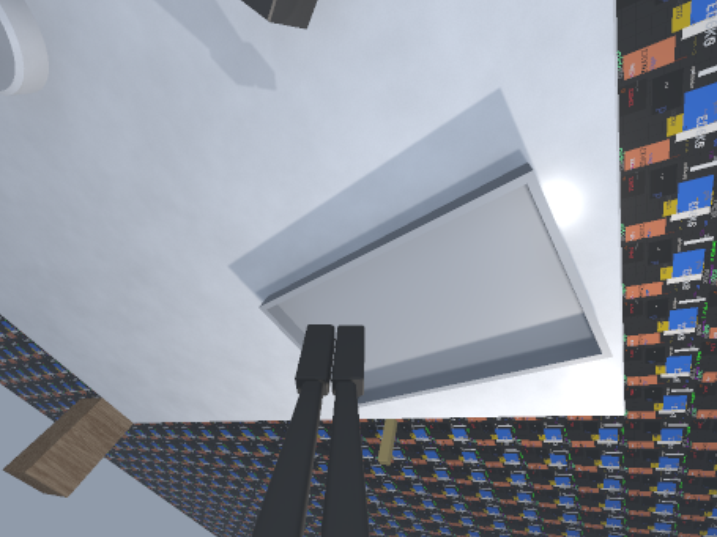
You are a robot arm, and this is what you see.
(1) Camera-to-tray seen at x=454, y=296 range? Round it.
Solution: Maybe 0.26 m.
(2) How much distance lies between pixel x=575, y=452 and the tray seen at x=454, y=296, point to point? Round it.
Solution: They're about 1.82 m apart.
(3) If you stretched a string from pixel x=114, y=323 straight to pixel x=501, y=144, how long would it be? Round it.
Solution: Roughly 0.51 m.
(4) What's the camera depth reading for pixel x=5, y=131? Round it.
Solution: Around 0.29 m.
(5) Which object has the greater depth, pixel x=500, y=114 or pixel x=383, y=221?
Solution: The more distant is pixel x=383, y=221.
